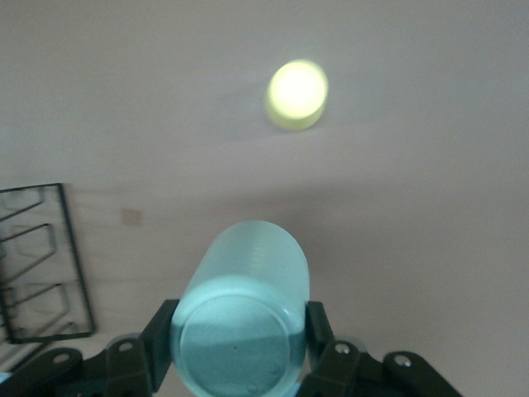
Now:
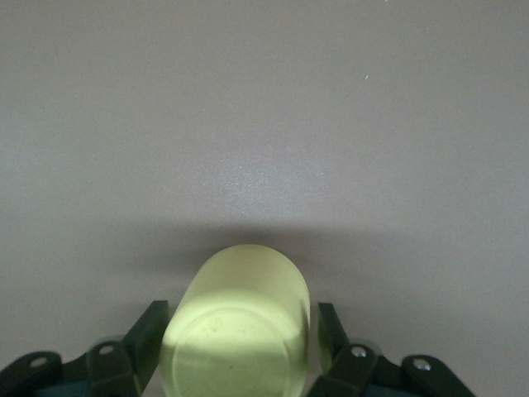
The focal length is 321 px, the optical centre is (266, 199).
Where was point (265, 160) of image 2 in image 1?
[284, 23]
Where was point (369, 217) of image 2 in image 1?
[342, 41]
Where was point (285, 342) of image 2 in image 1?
moved
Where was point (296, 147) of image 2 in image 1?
[299, 12]
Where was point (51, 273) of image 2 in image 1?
[192, 108]
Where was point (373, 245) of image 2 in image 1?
[347, 55]
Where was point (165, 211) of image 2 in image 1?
[240, 63]
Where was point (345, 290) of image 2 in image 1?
[337, 81]
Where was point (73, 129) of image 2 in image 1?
[183, 31]
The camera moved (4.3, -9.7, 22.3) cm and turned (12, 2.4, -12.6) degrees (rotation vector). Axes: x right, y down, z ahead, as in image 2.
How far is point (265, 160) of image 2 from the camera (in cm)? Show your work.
Same point in image 1: (284, 23)
Lens distortion: small
Without the rotation = (284, 23) rotated by (-12, -2.4, 12.6) degrees = (297, 108)
Parallax in y = 108 - 160 = -52 px
Pixels from centre = 108 - 199 = -91 px
Depth = (focal length * move down - pixels from centre * move ahead) / parallax = (321 * (-9.7) - (-91) * 22.3) / (-52) = (-3113.7 - (-2029.3)) / (-52) = -1084.4 / (-52) = 20.9 cm
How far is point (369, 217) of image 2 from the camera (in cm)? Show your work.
Same point in image 1: (342, 41)
Lens distortion: small
Without the rotation = (342, 41) rotated by (-12, -2.4, 12.6) degrees = (346, 135)
Parallax in y = 135 - 217 = -82 px
Pixels from centre = 135 - 199 = -64 px
Depth = (focal length * move down - pixels from centre * move ahead) / parallax = (321 * (-9.7) - (-64) * 22.3) / (-82) = (-3113.7 - (-1427.2)) / (-82) = -1686.5 / (-82) = 20.6 cm
